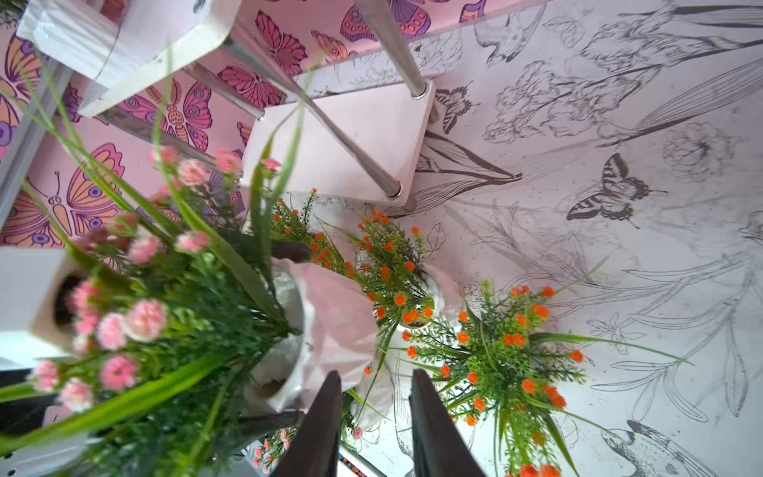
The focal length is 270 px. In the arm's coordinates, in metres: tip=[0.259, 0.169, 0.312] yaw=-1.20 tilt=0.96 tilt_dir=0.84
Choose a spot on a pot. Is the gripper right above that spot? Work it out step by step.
Pot: pixel (326, 326)
Spot straight below the gripper: (479, 362)
Offset right in the picture ≈ -0.054 m
Offset up in the picture ≈ 0.022 m
Picture right, in the arm's axes = (cos(yaw), sin(yaw)) = (cos(-1.20), sin(-1.20)) = (0.362, -0.932)
Picture up, in the arm's axes = (-sin(yaw), cos(yaw)) = (0.932, 0.362)
Move = offset right × picture right + offset up × picture up = -0.054 × (0.362, -0.932) + 0.022 × (0.932, 0.362) = (0.001, 0.058) m
Target = tip + move = (0.259, 0.169) + (0.001, 0.058) = (0.260, 0.227) m
Distance to move = √(0.001² + 0.058²) = 0.058 m
Lined up (within 0.02 m)? 0.058 ≥ 0.02, so no
